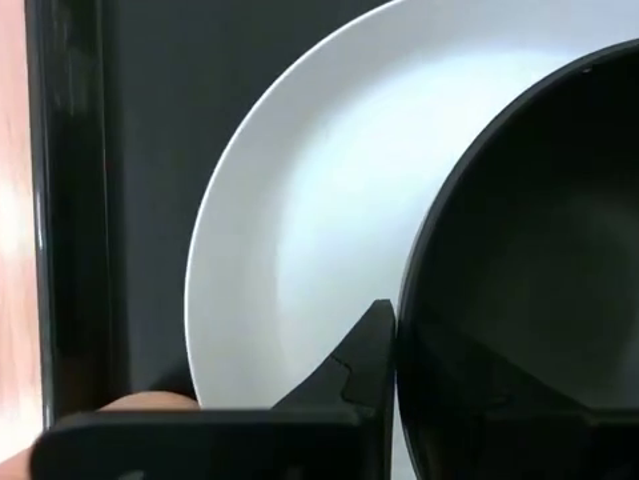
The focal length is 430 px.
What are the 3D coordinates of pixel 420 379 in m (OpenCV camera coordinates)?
(0.020, 0.028, 0.084)

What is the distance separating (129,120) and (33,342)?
14.3 cm

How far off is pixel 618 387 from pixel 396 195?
12.1cm

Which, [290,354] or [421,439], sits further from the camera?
[290,354]

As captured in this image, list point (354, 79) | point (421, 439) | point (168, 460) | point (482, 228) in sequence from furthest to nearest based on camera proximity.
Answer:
point (354, 79), point (482, 228), point (421, 439), point (168, 460)

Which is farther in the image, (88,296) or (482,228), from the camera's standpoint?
(88,296)

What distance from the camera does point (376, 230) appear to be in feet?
0.68

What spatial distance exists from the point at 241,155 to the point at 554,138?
0.13 meters

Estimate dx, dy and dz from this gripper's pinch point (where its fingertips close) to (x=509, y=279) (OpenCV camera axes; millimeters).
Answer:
(49, -6, 45)

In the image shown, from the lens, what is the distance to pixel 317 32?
0.761 feet

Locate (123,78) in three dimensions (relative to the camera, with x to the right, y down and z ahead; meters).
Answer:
(-0.107, -0.089, 0.247)

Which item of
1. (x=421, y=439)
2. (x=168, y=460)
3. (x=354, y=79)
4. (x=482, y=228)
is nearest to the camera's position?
(x=168, y=460)

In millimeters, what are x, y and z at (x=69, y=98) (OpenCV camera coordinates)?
(-129, -74, 238)

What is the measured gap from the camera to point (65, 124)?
235 mm

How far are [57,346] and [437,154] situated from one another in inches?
8.28

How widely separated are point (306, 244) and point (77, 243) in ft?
0.40

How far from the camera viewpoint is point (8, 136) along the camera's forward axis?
11.07 inches

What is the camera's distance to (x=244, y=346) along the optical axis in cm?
20.4

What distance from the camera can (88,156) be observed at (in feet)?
0.79

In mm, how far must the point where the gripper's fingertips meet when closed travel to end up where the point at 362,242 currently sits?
102

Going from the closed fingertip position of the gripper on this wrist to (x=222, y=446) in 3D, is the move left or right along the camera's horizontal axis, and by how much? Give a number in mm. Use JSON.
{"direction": "left", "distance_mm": 29}

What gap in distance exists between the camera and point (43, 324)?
22.8 centimetres

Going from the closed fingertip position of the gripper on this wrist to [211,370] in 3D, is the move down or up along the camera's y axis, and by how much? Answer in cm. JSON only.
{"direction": "down", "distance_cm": 3.9}

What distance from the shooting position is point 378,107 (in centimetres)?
20.0

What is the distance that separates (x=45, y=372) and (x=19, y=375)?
0.06m

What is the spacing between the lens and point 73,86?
0.783 ft

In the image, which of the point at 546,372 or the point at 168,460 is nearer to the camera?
the point at 168,460
